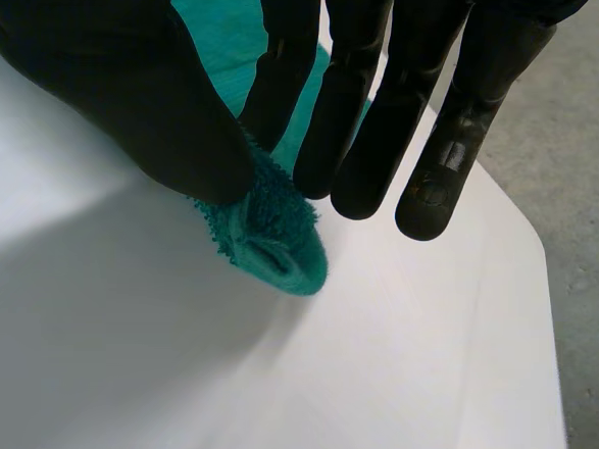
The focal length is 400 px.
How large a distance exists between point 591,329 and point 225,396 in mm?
732

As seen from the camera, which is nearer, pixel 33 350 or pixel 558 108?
pixel 33 350

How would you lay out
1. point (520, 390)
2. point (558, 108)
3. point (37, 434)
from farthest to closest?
point (558, 108) → point (520, 390) → point (37, 434)

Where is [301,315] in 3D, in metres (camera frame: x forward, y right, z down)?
(0.219, 0.001, 0.050)

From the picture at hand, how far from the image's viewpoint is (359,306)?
0.253 m

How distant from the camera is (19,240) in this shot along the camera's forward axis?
0.151 m

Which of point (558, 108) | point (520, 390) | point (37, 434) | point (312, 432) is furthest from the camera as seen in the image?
point (558, 108)

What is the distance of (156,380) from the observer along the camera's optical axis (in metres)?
0.159

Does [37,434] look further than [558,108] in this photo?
No

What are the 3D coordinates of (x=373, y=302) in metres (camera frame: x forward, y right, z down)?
(0.264, 0.049, 0.051)

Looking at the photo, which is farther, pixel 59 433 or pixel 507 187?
pixel 507 187

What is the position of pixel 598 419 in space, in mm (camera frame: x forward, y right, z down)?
(746, 561, 367)

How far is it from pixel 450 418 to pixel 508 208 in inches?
16.55

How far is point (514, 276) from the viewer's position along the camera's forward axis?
0.458m

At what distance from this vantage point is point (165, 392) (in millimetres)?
159

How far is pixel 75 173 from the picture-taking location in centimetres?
17.5

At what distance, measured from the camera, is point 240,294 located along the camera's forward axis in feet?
0.666

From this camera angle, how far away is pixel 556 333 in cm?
70.5

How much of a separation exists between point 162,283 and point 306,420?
0.308 feet

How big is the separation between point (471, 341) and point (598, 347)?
535 millimetres

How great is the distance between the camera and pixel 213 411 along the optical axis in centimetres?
16.6

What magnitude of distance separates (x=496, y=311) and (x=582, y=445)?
0.664 metres

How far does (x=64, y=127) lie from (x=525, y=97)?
23.14 inches
